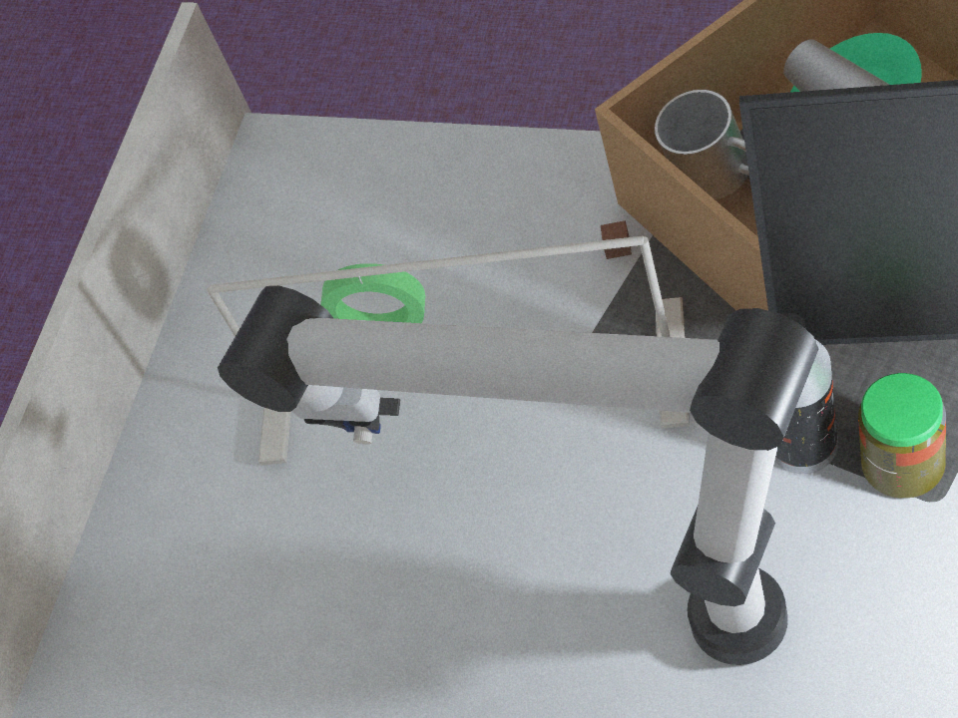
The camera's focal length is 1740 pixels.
distance from camera to the point at <480, 180>	2.08 metres
distance from the block at <614, 233> to the jar at <902, 435>	0.45 metres
direct distance the point at <355, 341>–the mug at <698, 130>	0.69 metres
the jar at <902, 435> z distance from camera	1.65 metres
